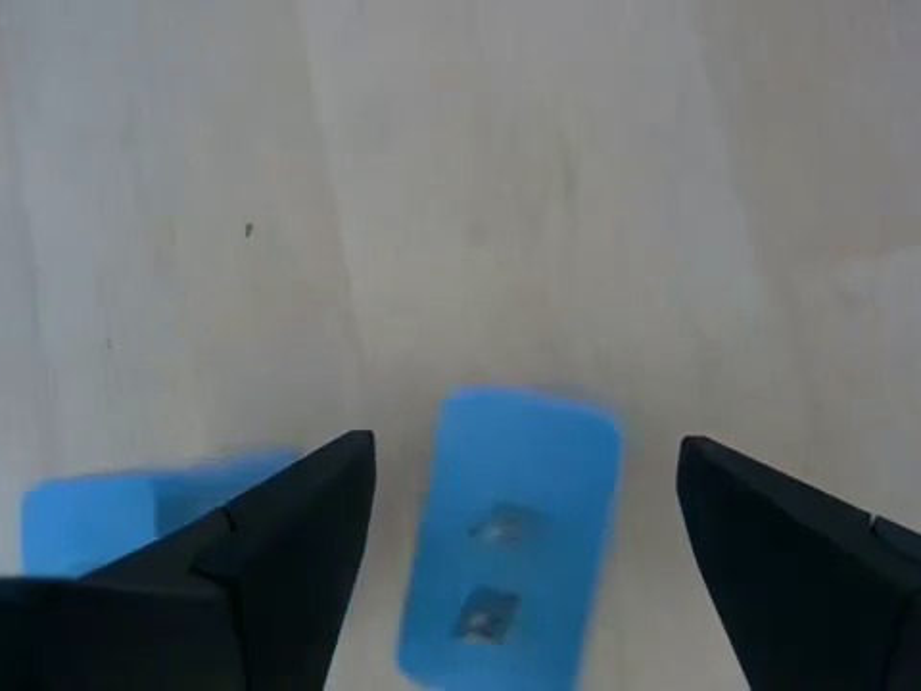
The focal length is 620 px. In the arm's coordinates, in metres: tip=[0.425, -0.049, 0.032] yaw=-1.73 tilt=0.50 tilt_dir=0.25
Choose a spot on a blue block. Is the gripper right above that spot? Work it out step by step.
Blue block: pixel (522, 496)
Spot straight below the gripper: (523, 460)
Error right in the image ≈ 0.003 m
Error up in the image ≈ -0.004 m
Image right, in the arm's axes = (cos(yaw), sin(yaw)) = (cos(-1.73), sin(-1.73)) = (-0.159, -0.987)
Image up, in the arm's axes = (-sin(yaw), cos(yaw)) = (0.987, -0.159)
Move = error right × image right + error up × image up = 0.003 × (-0.159, -0.987) + (-0.004) × (0.987, -0.159) = (-0.004, -0.002) m
Goal = tip + move = (0.425, -0.049) + (-0.004, -0.002) = (0.421, -0.051) m
Distance to move = √((-0.004)² + (-0.002)²) = 0.004 m
Lined up (within 0.02 m)? 0.004 < 0.02, so yes
